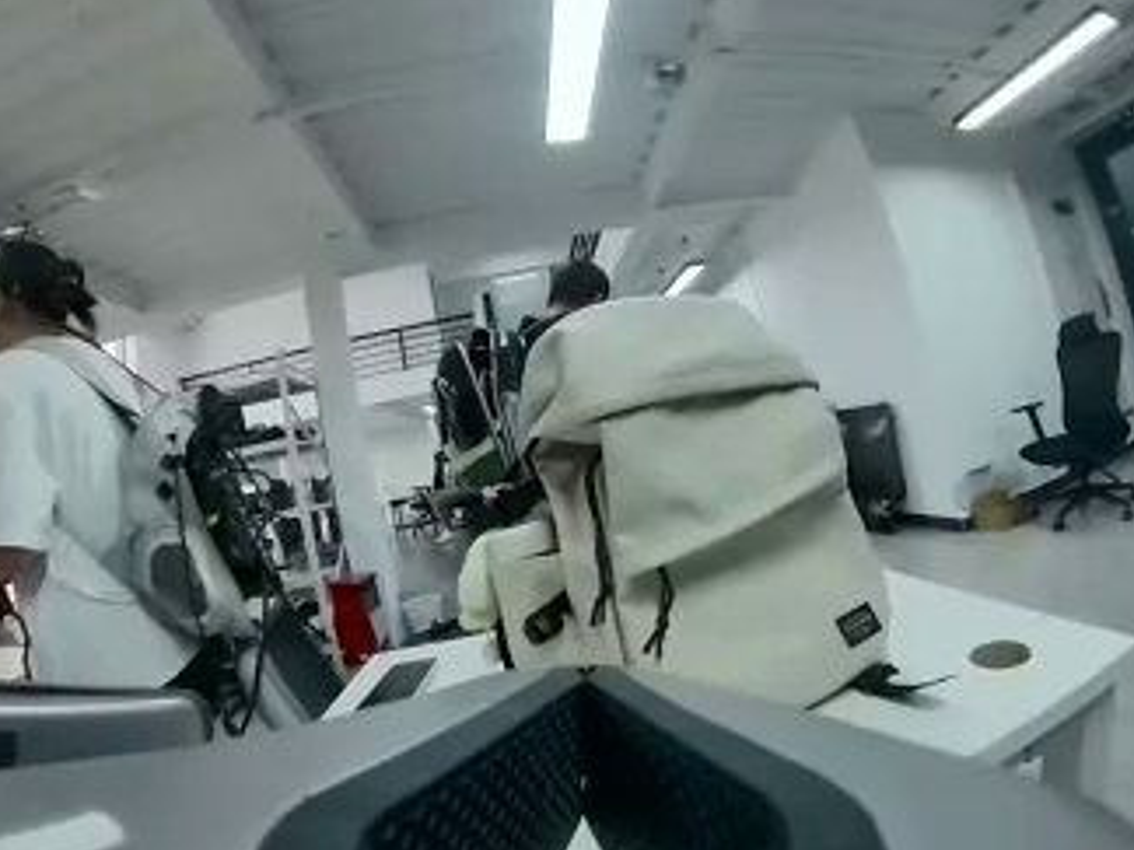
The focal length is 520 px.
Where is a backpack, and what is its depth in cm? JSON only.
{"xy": [719, 561], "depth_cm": 43.8}
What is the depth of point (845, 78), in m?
2.76
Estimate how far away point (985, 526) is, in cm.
260.2
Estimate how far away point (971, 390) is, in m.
2.88
